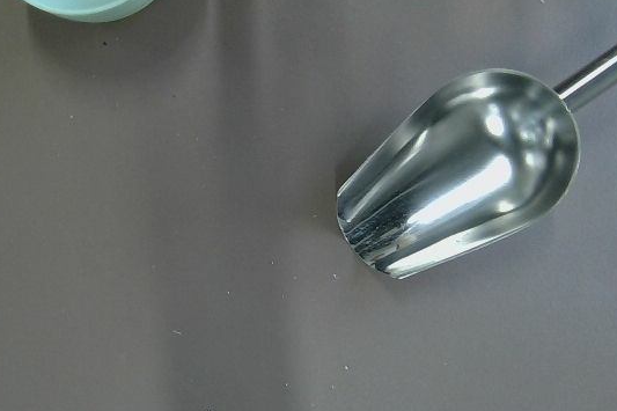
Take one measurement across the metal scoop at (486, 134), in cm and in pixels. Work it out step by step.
Real size ≈ 10.0 cm
Endpoints: (461, 77), (528, 226)
Apparent size = √((528 - 461)² + (226 - 77)²) = 163 px
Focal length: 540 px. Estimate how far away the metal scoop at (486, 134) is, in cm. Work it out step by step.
Depth = focal length · real size / apparent size = 540 · 10.0 / 163 = 33.1 cm
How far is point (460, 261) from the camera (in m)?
0.35
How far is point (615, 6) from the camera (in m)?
0.34
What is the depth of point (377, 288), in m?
0.36
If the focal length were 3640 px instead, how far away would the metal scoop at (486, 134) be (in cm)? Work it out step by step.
Depth = focal length · real size / apparent size = 3640 · 10.0 / 163 = 223.3 cm
